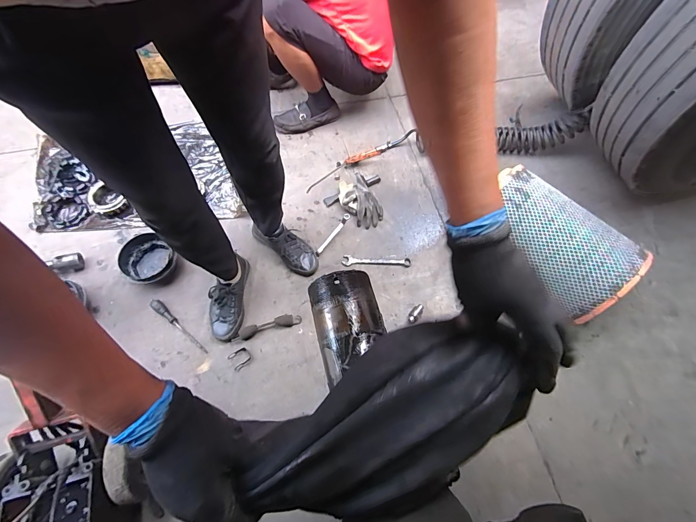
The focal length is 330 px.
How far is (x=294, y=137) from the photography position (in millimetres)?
1303

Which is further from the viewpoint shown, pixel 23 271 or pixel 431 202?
pixel 431 202

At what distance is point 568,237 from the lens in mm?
892

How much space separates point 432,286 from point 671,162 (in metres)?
0.842

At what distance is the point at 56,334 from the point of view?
9.73 inches

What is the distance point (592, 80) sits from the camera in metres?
1.073

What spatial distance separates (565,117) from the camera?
4.160 feet

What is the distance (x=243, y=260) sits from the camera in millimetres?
1034

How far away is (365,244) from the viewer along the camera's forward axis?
1.128 m

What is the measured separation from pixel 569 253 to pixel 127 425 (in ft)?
3.311

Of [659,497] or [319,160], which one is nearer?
[659,497]

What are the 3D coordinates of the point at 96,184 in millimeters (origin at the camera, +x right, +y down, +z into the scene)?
(-876, -267, 1152)

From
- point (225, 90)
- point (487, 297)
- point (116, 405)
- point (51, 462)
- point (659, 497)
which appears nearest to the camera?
point (116, 405)

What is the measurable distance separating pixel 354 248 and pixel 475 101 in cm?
85.4

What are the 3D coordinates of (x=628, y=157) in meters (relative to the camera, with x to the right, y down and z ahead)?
(0.850, -0.313, 1.004)

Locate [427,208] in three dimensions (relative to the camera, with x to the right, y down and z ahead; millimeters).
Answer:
(282, -190, 1181)

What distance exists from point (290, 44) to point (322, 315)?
94.6cm

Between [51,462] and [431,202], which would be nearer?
[51,462]

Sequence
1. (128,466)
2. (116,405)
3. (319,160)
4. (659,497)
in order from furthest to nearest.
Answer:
(319,160), (659,497), (128,466), (116,405)

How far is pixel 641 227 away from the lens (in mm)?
1256

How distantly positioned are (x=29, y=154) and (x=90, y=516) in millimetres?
1216

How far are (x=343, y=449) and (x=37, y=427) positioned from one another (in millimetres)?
774

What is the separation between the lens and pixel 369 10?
103.8 cm
